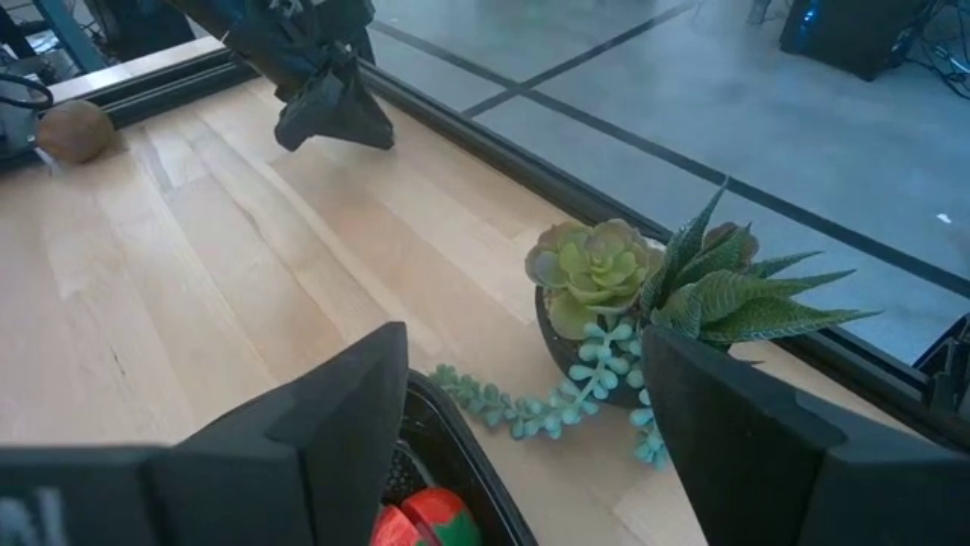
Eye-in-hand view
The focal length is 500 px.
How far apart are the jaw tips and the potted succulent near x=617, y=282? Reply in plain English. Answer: Measured from the fingertips, the potted succulent near x=617, y=282 is 14.0 cm away.
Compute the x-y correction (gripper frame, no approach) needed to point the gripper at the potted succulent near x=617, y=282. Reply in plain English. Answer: Aligning the claw with the potted succulent near x=617, y=282 in the gripper frame takes 5.3 cm right and 3.3 cm down.
